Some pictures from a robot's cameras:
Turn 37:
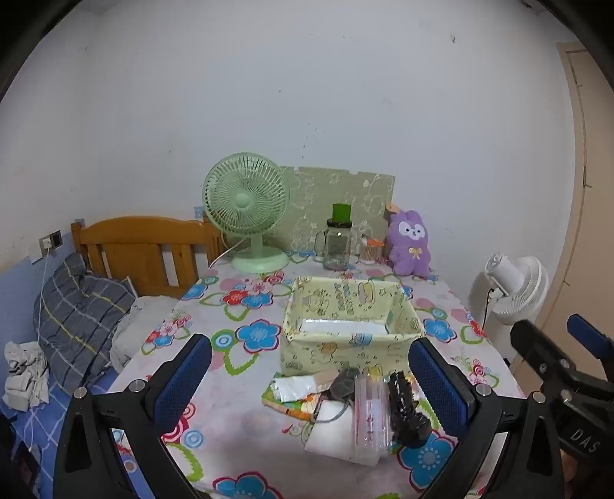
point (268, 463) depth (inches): 8.1
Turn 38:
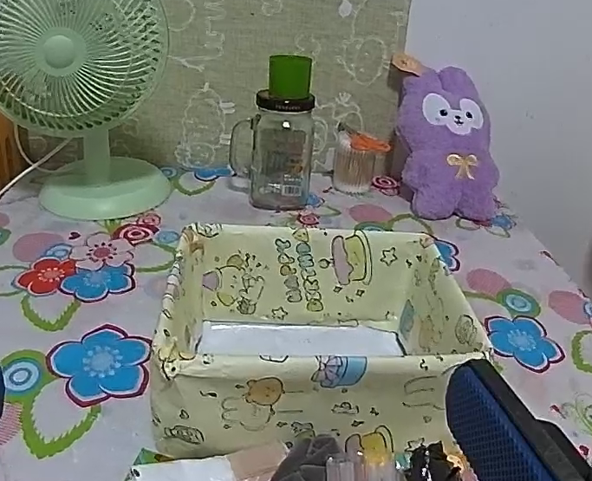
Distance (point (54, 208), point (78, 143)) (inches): 7.0
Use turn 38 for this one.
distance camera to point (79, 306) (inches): 18.1
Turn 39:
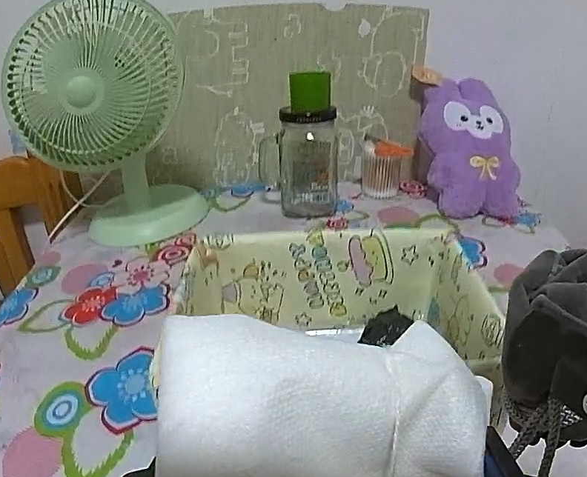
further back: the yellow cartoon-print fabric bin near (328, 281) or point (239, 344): yellow cartoon-print fabric bin near (328, 281)
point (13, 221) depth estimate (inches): 28.3
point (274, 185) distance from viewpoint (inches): 28.5
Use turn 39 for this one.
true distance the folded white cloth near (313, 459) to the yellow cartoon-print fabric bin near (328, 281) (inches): 10.7
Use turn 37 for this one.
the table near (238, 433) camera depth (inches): 9.4
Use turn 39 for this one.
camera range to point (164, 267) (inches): 20.3
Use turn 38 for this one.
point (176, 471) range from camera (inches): 10.7
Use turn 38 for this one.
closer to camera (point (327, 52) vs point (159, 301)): point (159, 301)
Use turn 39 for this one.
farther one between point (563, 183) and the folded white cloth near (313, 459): point (563, 183)
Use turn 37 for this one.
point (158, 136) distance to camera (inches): 25.6
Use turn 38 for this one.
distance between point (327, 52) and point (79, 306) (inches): 19.4
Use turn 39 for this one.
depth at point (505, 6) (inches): 23.8
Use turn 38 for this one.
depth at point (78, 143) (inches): 29.8
